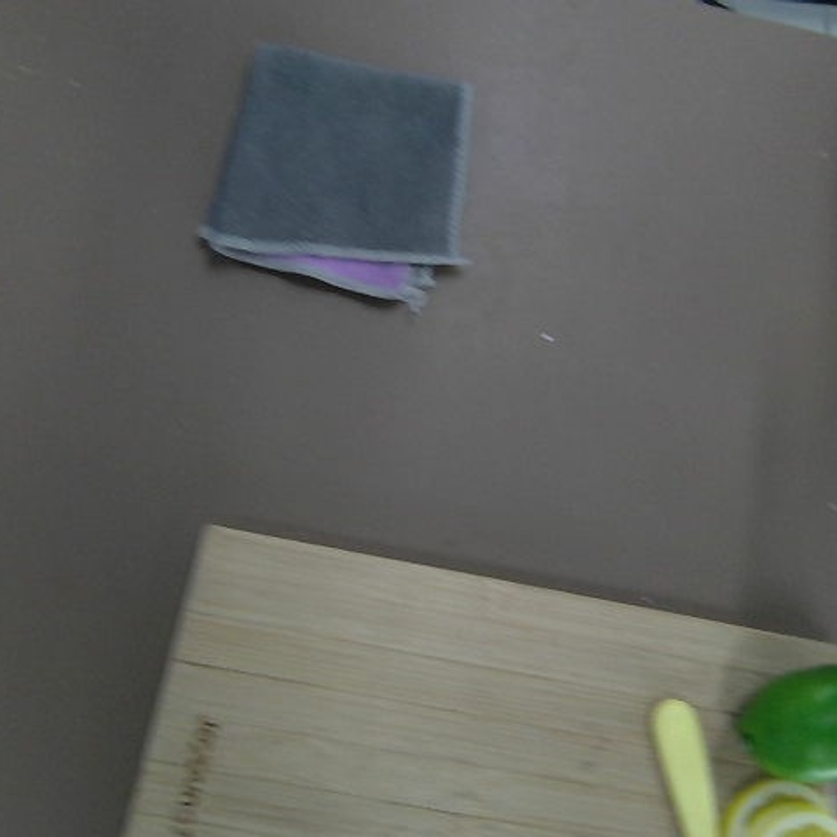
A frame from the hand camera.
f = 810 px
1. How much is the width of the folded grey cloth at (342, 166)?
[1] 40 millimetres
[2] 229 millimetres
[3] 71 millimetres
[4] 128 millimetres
4
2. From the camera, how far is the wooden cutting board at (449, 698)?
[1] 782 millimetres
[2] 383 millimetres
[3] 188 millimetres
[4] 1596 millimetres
2
